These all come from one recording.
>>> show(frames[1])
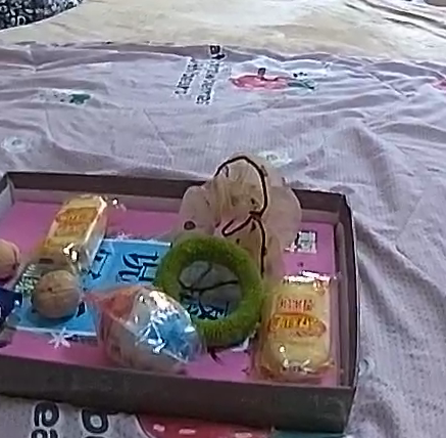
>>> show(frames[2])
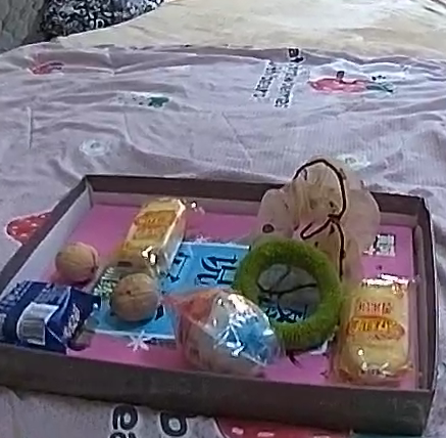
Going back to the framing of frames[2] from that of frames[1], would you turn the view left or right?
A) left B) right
A) left
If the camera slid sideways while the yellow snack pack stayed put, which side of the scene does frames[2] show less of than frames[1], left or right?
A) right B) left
A) right
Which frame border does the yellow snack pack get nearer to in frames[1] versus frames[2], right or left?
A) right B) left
B) left
